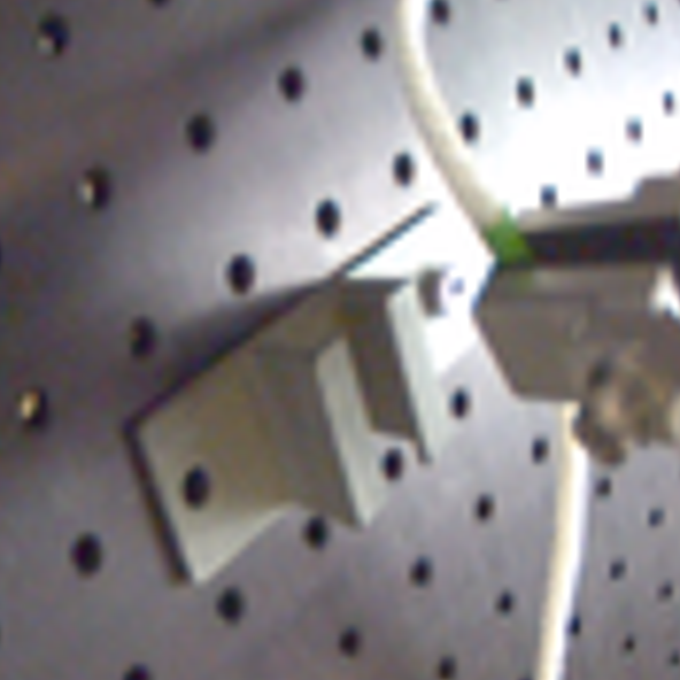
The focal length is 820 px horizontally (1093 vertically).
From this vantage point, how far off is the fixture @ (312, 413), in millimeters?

Approximately 158 mm.

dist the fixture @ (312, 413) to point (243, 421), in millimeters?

Roughly 20 mm.

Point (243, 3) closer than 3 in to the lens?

No.

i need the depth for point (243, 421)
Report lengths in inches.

Point (243, 421) sits about 6.8 in away.

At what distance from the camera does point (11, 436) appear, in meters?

About 0.147 m.

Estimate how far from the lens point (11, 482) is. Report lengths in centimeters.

Somewhere near 14.7 cm.

